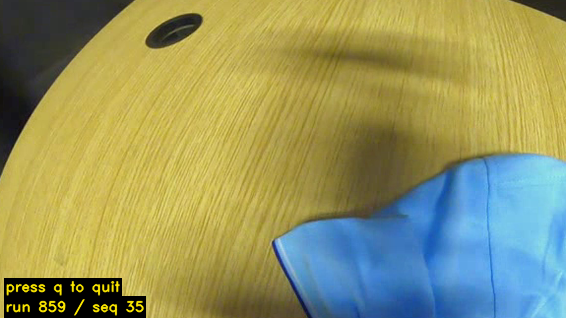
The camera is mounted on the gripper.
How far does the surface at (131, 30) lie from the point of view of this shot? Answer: 34.2 centimetres.
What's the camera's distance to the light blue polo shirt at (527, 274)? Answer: 11.9 centimetres.
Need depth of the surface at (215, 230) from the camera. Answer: 17.7 centimetres.
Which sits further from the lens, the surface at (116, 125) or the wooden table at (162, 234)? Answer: The surface at (116, 125).
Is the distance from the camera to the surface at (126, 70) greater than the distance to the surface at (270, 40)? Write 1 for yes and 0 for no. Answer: 1
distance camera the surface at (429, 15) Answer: 22.8 centimetres.
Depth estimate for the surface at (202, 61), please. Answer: 25.5 centimetres.
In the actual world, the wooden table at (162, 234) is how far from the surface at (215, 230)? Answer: 3.9 centimetres.
